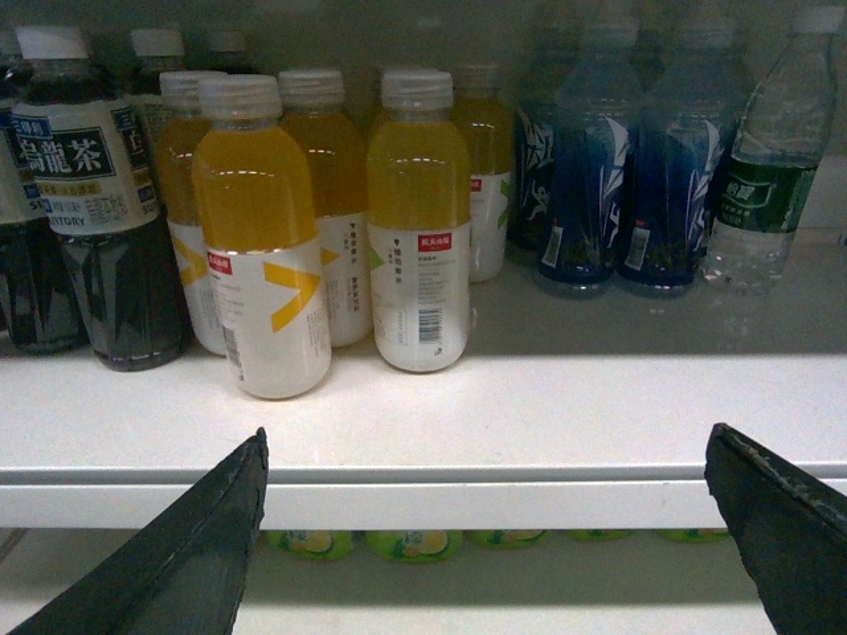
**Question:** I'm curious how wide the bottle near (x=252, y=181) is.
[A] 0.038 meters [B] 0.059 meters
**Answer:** B

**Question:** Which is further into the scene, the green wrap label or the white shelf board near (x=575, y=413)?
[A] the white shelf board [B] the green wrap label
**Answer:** B

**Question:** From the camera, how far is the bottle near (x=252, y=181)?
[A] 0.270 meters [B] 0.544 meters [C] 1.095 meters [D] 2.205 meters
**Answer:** A

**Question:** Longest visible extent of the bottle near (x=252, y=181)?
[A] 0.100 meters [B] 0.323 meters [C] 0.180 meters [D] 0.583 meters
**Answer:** C

